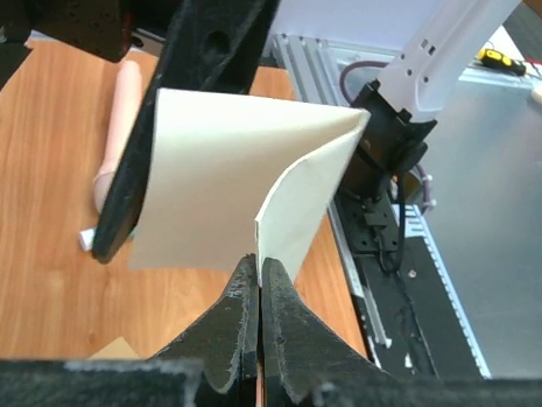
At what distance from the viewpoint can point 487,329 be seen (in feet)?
1.844

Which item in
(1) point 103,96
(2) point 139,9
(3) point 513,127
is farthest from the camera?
(3) point 513,127

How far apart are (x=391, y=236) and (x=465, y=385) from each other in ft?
1.903

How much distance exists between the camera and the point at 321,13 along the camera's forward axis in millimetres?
798

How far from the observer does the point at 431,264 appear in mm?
598

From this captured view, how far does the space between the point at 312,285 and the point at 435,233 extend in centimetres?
19.5

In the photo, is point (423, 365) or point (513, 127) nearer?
point (423, 365)

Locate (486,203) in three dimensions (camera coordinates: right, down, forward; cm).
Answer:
(29.8, 0.0, 69.8)

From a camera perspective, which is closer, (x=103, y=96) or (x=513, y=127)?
(x=103, y=96)

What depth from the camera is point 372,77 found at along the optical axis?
0.811 meters

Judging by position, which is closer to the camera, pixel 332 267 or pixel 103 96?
pixel 332 267

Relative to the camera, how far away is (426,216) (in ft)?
2.126

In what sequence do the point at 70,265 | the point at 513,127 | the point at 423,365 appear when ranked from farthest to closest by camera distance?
the point at 513,127 → the point at 423,365 → the point at 70,265

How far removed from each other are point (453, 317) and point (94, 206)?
1.330 feet

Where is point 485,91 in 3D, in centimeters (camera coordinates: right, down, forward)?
(37.4, -19.5, 88.4)

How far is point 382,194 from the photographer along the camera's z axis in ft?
2.059

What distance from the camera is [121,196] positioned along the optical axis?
6.23 inches

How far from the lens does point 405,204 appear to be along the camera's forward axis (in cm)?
62.2

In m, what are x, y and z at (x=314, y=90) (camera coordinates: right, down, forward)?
(0.063, -0.167, 0.747)

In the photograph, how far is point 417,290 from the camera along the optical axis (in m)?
0.567

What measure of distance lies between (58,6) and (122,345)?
325 mm
